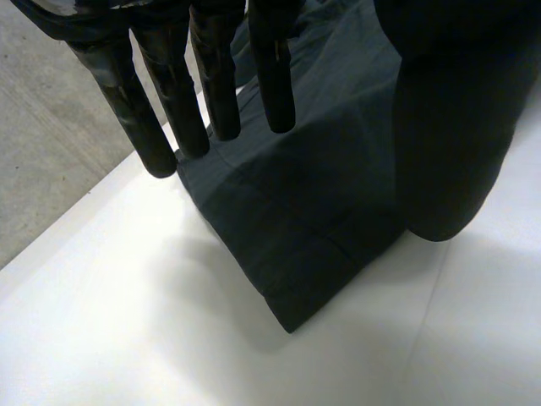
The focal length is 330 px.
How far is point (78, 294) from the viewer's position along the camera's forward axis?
0.760ft

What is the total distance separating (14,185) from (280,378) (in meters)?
0.51

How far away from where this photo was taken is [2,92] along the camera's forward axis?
0.45 m

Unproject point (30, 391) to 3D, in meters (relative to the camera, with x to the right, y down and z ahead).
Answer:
(-0.126, 0.097, 0.173)

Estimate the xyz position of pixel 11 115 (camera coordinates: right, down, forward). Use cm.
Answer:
(-36.3, -12.6, 45.9)

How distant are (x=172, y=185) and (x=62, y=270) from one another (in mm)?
122

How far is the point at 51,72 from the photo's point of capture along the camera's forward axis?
48.9cm

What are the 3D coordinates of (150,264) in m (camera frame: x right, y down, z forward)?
(-0.075, 0.036, 0.206)

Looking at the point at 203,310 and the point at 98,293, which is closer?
the point at 203,310

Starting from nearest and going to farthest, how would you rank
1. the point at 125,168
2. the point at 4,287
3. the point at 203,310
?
1. the point at 203,310
2. the point at 4,287
3. the point at 125,168

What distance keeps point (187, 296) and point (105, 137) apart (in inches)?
18.54

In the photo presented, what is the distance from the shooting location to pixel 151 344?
0.494 ft

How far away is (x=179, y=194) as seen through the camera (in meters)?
0.27

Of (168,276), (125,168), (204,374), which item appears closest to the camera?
(204,374)

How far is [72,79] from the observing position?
1.668 ft

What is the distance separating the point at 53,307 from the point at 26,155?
0.34m

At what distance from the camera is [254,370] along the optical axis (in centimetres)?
12.0

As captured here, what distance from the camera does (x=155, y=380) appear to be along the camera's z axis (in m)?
0.13

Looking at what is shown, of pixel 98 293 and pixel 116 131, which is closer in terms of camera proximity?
pixel 98 293

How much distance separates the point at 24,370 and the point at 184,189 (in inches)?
6.04

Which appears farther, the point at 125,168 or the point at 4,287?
the point at 125,168

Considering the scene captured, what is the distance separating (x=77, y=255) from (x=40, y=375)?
140 mm

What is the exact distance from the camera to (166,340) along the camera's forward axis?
0.485 ft
